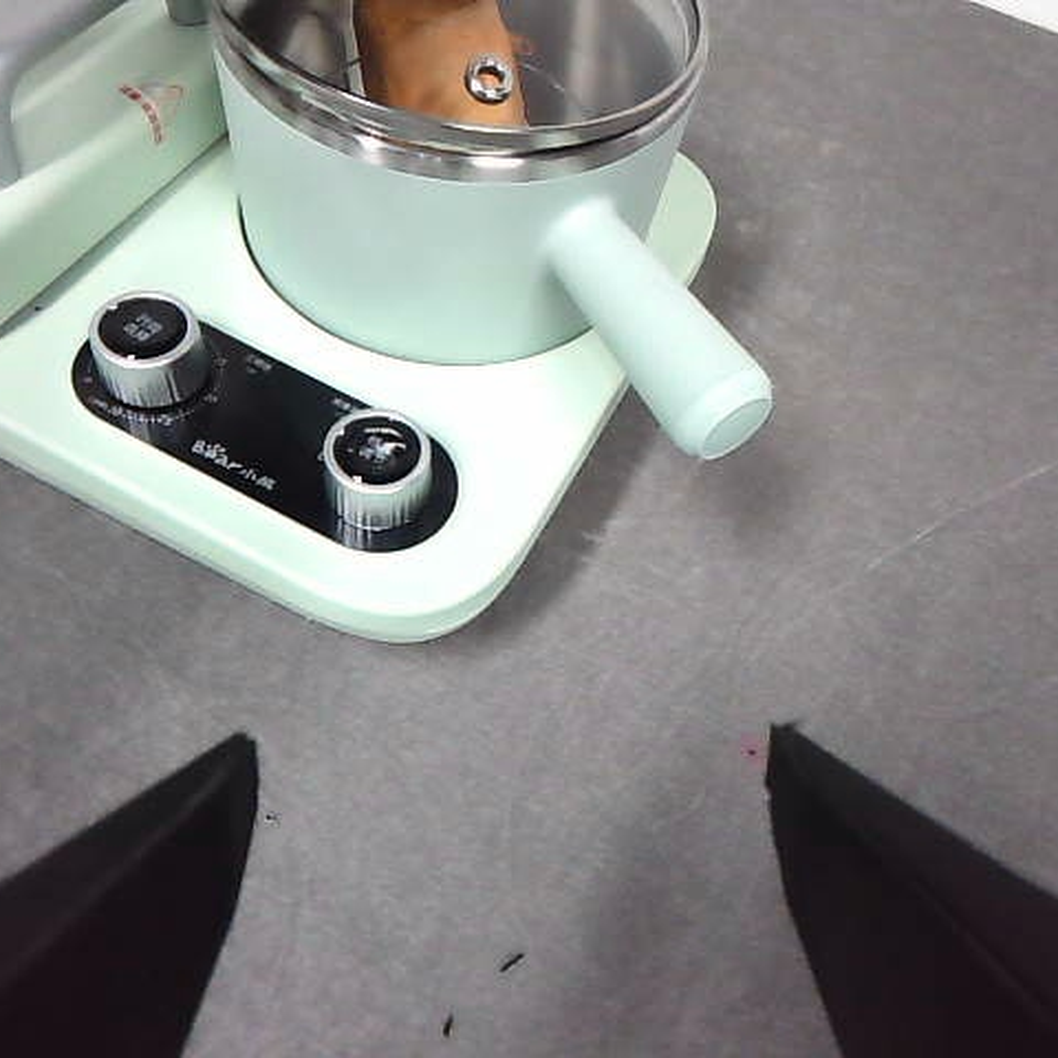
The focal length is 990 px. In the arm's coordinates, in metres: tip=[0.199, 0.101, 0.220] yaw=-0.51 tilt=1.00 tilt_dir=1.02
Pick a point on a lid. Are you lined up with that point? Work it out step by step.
Lid: at (446, 76)
Spot straight below the gripper: (465, 1043)
Gap right in the image ≈ -0.019 m
Gap up in the image ≈ 0.248 m
Image right, in the arm's axes = (cos(yaw), sin(yaw)) = (cos(-0.51), sin(-0.51)) = (0.873, -0.488)
Image up, in the arm's axes = (-sin(yaw), cos(yaw)) = (0.488, 0.873)
Move = gap right * image right + gap up * image up = -0.019 * (0.873, -0.488) + 0.248 * (0.488, 0.873) = (0.104, 0.226) m
Target = tip + move = (0.199, 0.101) + (0.104, 0.226) = (0.303, 0.327) m
Distance to move = sqrt(0.104^2 + 0.226^2) = 0.249 m
Lined up (within 0.02 m)? 0.249 >= 0.02, so no
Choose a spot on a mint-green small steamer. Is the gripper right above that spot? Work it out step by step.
Mint-green small steamer: at (437, 241)
Spot straight below the gripper: (465, 1043)
Gap right in the image ≈ -0.019 m
Gap up in the image ≈ 0.197 m
Image right, in the arm's axes = (cos(yaw), sin(yaw)) = (cos(-0.51), sin(-0.51)) = (0.873, -0.488)
Image up, in the arm's axes = (-sin(yaw), cos(yaw)) = (0.488, 0.873)
Move = gap right * image right + gap up * image up = -0.019 * (0.873, -0.488) + 0.197 * (0.488, 0.873) = (0.080, 0.181) m
Target = tip + move = (0.199, 0.101) + (0.080, 0.181) = (0.279, 0.282) m
Distance to move = sqrt(0.080^2 + 0.181^2) = 0.198 m
Lined up (within 0.02 m)? 0.198 >= 0.02, so no
